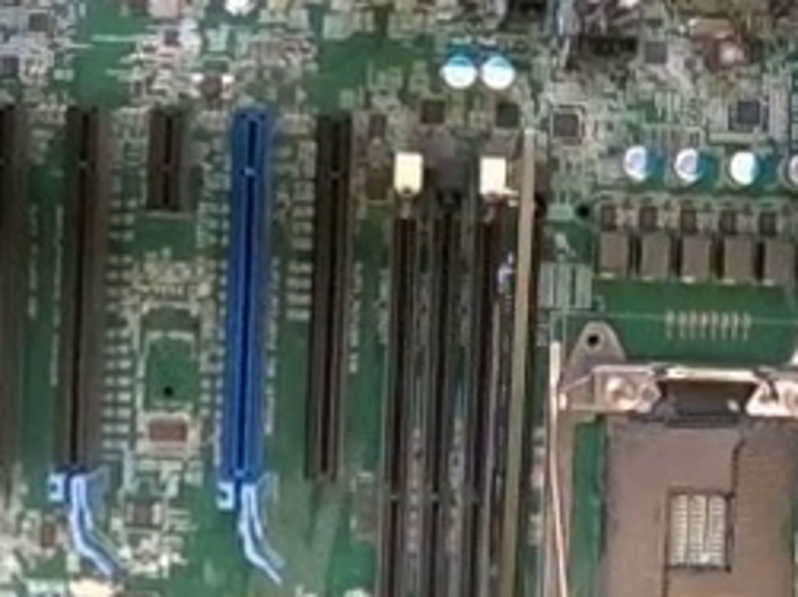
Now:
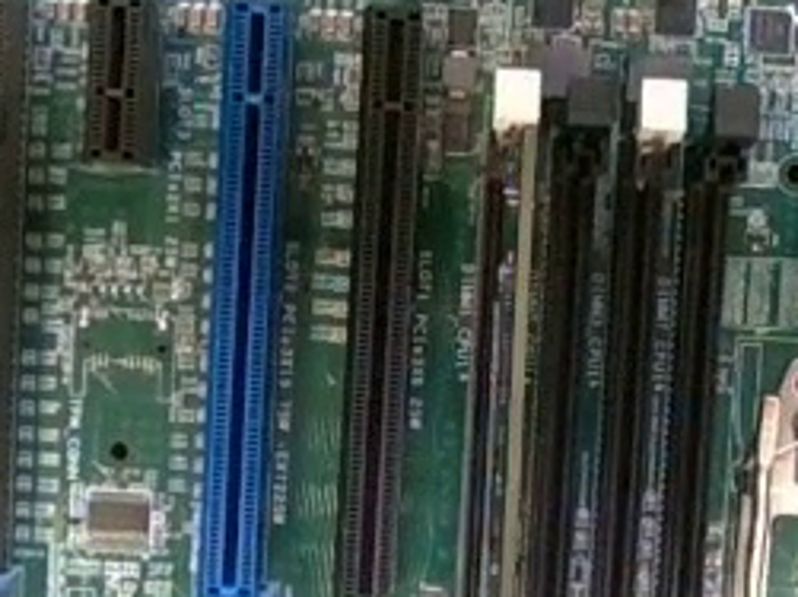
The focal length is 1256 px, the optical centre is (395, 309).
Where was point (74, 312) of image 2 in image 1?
[139, 304]
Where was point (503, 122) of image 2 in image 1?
[400, 185]
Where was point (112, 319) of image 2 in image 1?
[163, 308]
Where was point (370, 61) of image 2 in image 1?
[321, 146]
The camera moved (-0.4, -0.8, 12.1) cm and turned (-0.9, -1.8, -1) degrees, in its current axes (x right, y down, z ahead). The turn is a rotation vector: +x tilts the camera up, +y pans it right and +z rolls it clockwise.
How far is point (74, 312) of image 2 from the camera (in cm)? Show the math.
In image 1: (139, 304)
Lens distortion: small
With the camera's turn undone = (139, 304) rotated by (0.9, 1.8, 1) degrees = (180, 280)
Parallax in x = 180 - 74 = 106 px
Pixels from centre = 180 - 395 = -215 px
Depth = (focal length * move right - pixels from centre * move ahead) / parallax = (1256 * (-0.4) - (-215) * 12.1) / 106 = (-502.4 - (-2601.5)) / 106 = 2099.1 / 106 = 19.8 cm
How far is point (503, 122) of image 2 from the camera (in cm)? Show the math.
In image 1: (400, 185)
Lens distortion: small
With the camera's turn undone = (400, 185) rotated by (0.9, 1.8, 1) degrees = (442, 165)
Parallax in x = 442 - 503 = -61 px
Pixels from centre = 442 - 395 = 47 px
Depth = (focal length * move right - pixels from centre * move ahead) / parallax = (1256 * (-0.4) - 47 * 12.1) / (-61) = (-502.4 - 568.7) / (-61) = -1071.1 / (-61) = 17.6 cm
